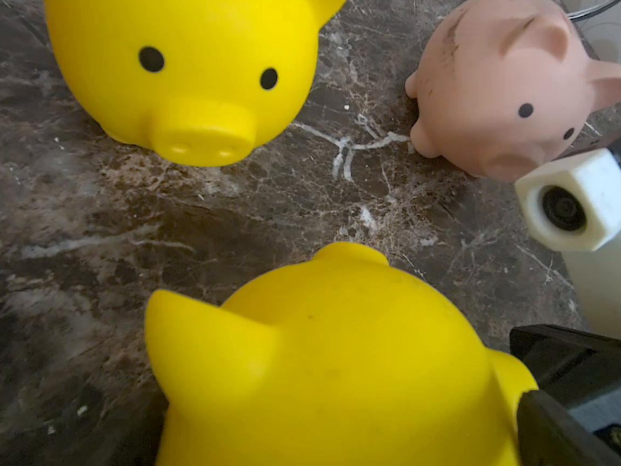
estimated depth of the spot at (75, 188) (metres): 0.161
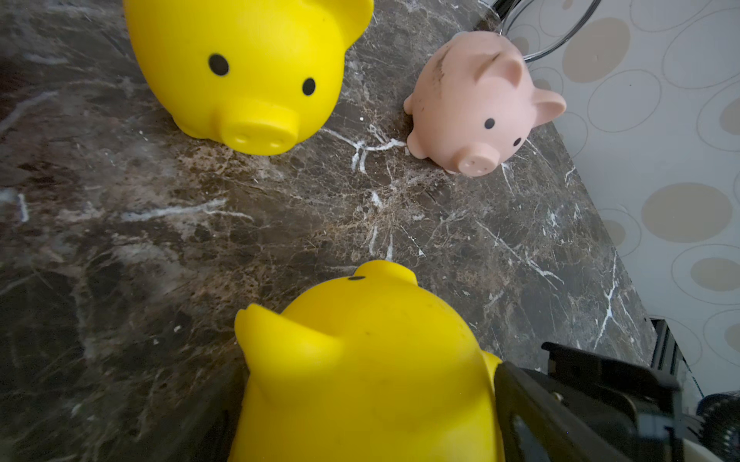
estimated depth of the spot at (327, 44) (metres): 0.119
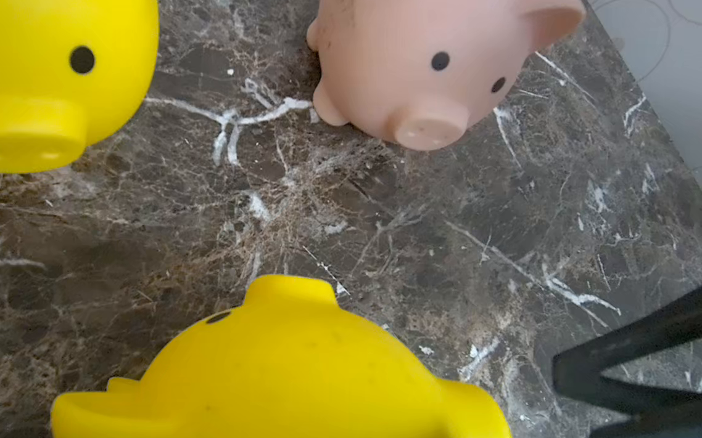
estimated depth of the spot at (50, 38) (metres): 0.097
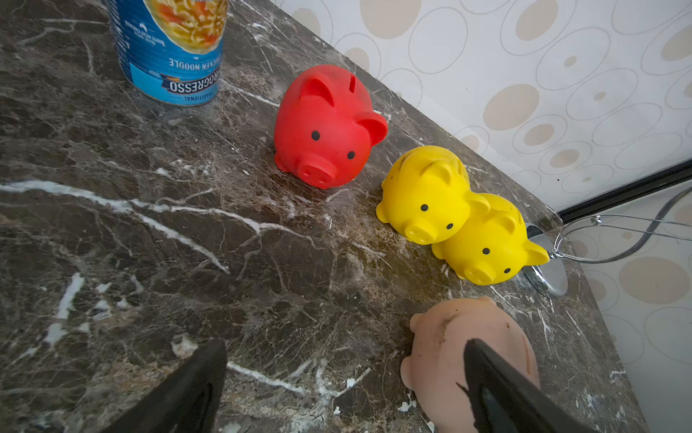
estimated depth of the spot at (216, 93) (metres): 0.269
